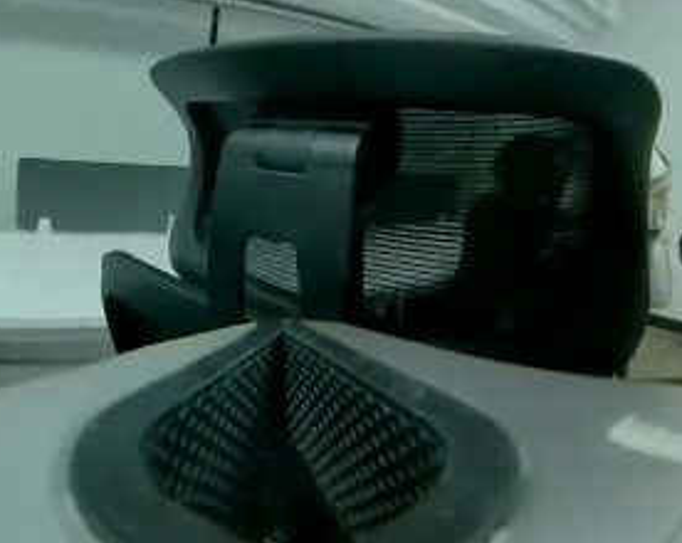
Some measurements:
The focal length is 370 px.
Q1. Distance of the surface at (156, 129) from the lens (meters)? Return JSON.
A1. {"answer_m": 1.31}

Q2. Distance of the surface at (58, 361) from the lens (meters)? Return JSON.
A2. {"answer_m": 1.37}

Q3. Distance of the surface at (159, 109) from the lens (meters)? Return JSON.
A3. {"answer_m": 1.28}

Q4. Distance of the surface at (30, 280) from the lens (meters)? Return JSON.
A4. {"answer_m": 0.71}

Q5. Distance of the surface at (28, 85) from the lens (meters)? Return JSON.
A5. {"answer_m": 0.96}

